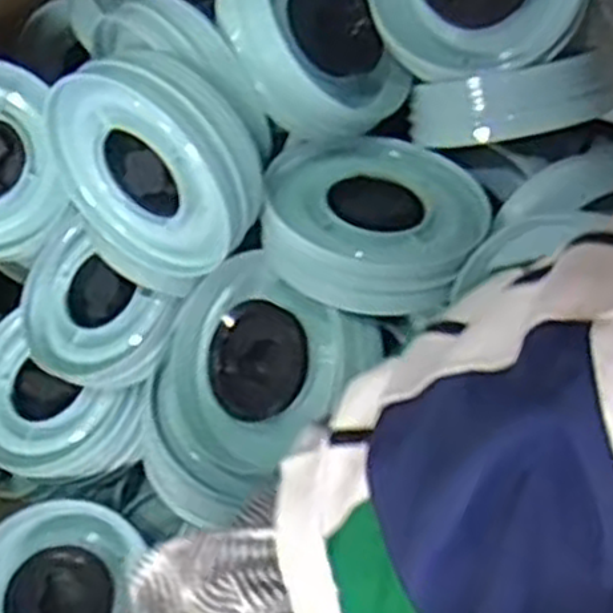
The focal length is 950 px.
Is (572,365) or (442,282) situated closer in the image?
(572,365)

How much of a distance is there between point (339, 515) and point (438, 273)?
0.264m

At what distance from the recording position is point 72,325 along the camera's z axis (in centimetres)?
68.7

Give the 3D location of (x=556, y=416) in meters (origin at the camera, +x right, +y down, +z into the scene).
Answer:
(0.049, 0.021, 0.186)

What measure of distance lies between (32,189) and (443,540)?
1.706 feet

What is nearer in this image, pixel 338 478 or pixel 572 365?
pixel 572 365

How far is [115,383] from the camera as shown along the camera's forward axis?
68.9 cm

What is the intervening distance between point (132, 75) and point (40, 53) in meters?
0.377

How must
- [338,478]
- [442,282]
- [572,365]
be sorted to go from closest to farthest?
[572,365], [338,478], [442,282]

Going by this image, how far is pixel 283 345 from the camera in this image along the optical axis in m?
0.578

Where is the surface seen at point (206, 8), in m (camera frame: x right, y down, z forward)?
(-0.063, -0.187, 0.585)

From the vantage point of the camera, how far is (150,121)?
51.2cm

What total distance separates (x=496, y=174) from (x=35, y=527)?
1.330 ft

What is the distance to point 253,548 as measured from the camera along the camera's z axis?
1.083 ft

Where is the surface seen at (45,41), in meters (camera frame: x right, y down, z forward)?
(-0.228, -0.233, 0.826)

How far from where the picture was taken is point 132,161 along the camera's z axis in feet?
1.798

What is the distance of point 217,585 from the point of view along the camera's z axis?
32.9 cm

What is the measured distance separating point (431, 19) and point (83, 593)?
1.493 ft

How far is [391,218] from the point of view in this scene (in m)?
0.563

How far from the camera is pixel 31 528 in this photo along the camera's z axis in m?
0.699

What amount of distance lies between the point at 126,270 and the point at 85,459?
0.168m

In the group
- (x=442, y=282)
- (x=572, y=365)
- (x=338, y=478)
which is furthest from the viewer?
(x=442, y=282)
